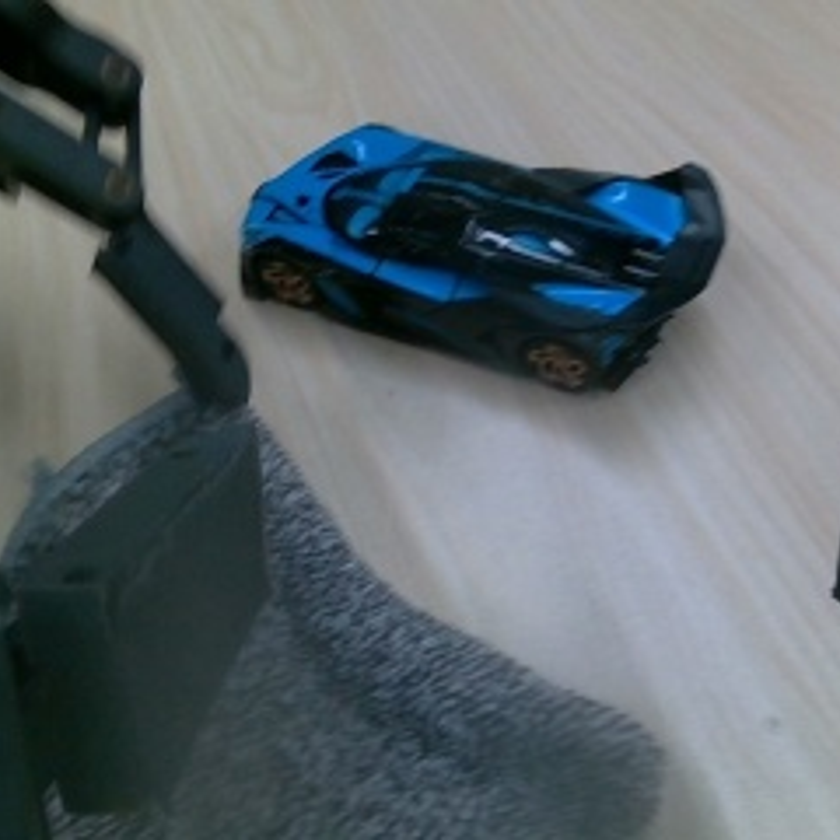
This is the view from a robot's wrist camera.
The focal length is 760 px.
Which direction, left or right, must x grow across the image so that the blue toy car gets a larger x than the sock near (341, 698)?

right

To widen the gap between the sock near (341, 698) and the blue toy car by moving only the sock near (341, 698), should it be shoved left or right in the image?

left

